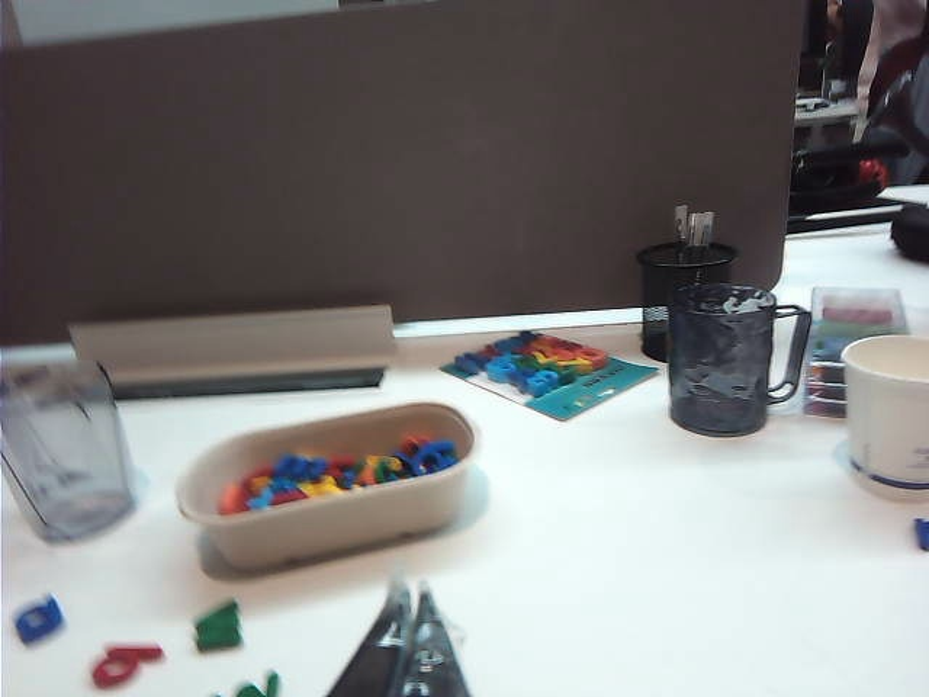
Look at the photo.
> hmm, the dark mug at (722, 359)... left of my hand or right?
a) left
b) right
b)
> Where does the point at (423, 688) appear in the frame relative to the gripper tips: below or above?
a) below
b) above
a)
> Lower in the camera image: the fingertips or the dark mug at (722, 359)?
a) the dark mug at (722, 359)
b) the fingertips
b)
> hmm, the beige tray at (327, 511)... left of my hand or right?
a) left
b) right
a)
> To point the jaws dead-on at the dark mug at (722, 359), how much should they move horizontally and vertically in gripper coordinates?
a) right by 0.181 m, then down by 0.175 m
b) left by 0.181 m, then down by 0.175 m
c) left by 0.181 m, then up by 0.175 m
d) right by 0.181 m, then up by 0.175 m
a)
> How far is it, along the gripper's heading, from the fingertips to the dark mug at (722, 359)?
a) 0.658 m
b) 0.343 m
b)
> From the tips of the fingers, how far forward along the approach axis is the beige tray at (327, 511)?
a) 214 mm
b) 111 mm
a)
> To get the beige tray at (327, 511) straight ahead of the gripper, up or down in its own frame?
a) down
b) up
a)
